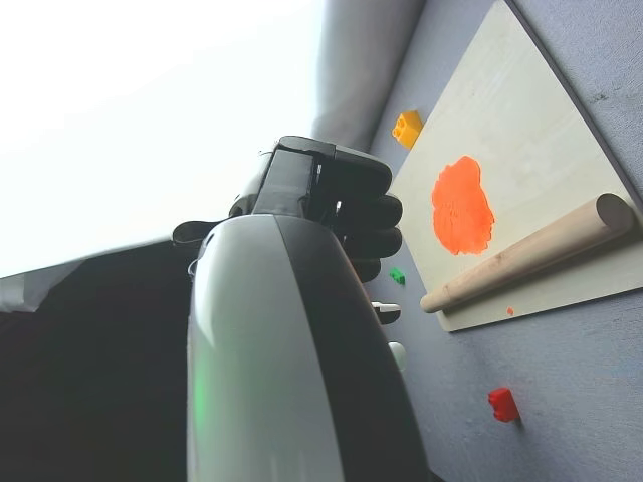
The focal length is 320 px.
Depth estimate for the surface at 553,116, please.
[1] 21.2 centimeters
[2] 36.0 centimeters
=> [1]
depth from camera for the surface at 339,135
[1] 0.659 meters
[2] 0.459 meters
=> [2]
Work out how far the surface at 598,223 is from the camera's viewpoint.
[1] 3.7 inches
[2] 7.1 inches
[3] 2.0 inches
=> [2]
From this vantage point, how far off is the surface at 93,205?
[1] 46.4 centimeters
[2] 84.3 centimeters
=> [1]
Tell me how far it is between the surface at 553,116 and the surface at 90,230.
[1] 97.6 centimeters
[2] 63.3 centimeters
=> [2]
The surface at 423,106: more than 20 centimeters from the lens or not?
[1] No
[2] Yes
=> [2]
